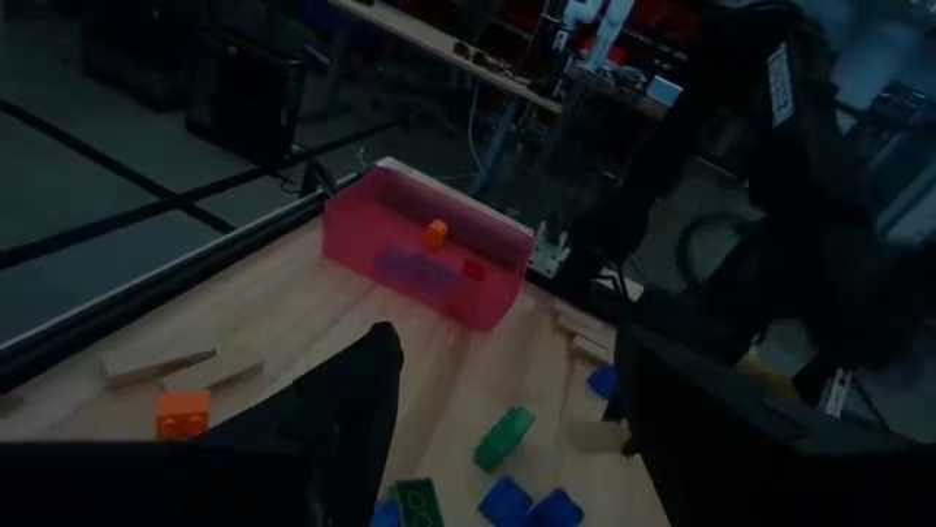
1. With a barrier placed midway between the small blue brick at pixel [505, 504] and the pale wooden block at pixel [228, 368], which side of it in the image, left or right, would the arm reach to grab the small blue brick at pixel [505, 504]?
right
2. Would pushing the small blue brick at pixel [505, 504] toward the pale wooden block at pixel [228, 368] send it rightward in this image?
no
